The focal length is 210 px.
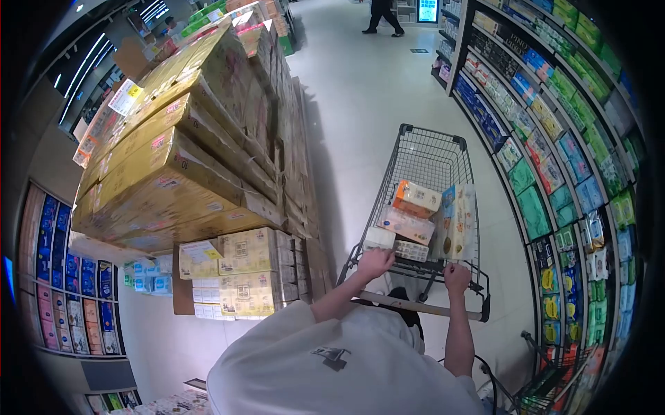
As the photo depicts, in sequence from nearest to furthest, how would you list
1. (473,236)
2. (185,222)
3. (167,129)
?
1. (167,129)
2. (185,222)
3. (473,236)

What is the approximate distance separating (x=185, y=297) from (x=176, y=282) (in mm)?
71

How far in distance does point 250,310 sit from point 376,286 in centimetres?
101.7

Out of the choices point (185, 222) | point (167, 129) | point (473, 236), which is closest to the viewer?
point (167, 129)

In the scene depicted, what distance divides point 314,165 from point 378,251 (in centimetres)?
133.6

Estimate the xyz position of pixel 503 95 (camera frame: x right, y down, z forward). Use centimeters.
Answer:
(151.6, -98.9, 116.5)

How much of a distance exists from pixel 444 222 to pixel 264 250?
72.9 centimetres

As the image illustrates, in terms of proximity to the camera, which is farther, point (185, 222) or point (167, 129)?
point (185, 222)

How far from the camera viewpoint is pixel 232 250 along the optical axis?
0.690 m

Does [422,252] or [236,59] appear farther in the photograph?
[422,252]

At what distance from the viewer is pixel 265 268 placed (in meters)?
0.657

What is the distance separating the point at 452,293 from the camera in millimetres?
528

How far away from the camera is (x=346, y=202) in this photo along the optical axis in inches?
68.38

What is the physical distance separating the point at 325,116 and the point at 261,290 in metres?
1.851

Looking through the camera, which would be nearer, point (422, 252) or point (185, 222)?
point (185, 222)

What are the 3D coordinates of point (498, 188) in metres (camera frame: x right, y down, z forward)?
(1.491, -0.190, 1.421)

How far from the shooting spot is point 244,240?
0.698 metres

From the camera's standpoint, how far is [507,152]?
1311 millimetres

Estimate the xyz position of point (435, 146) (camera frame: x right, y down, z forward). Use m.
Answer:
(0.585, -0.344, 1.019)

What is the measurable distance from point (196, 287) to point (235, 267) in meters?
0.272

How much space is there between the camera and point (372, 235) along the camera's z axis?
0.737 metres

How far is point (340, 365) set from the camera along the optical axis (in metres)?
0.239

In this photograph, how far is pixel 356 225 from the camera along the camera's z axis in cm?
167.9
